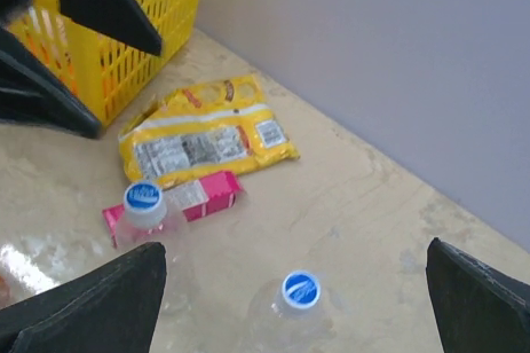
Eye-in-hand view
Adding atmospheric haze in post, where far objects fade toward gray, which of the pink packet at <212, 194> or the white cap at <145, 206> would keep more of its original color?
the white cap

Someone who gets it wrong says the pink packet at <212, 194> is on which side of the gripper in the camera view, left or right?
right

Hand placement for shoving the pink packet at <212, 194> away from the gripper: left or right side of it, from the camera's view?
right

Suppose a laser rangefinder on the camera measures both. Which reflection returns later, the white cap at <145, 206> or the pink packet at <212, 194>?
the pink packet

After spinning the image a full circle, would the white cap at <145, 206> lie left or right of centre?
left

